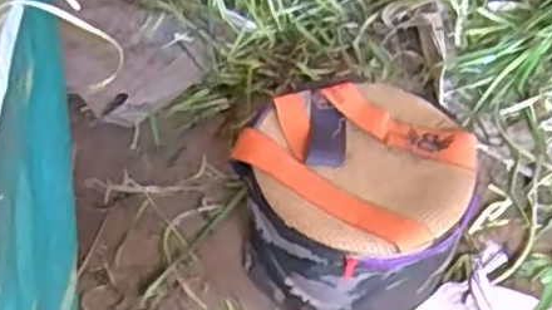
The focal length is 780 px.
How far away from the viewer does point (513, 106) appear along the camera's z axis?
1077mm

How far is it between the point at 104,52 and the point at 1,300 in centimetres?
61.0

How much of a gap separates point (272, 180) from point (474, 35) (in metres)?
0.525

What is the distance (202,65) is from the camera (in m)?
1.120

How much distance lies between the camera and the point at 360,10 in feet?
3.824

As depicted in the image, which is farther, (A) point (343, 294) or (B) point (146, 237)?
(B) point (146, 237)

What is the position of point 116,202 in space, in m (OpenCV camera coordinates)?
(-0.195, 0.058, 0.960)

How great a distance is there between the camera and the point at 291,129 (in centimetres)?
82.3

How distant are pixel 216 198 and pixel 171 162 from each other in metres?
0.085

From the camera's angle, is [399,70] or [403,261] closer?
[403,261]

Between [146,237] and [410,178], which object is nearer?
[410,178]

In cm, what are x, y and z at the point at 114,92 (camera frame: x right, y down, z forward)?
(-21.9, -8.5, 107.0)

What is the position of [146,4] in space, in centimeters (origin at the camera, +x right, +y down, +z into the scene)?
(-20.1, -23.3, 121.3)

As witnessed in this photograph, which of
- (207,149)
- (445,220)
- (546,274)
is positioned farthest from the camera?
(207,149)

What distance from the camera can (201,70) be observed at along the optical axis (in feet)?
3.661

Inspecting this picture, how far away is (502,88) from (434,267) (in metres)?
0.395

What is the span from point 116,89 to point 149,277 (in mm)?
304

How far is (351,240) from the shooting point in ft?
2.399

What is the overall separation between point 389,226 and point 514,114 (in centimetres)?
41.9

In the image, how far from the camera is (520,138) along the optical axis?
1.039m

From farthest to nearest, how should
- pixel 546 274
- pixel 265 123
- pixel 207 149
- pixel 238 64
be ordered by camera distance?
pixel 238 64
pixel 207 149
pixel 546 274
pixel 265 123

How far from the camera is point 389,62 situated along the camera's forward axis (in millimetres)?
1137

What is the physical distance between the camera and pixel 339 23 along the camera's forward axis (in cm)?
116.3
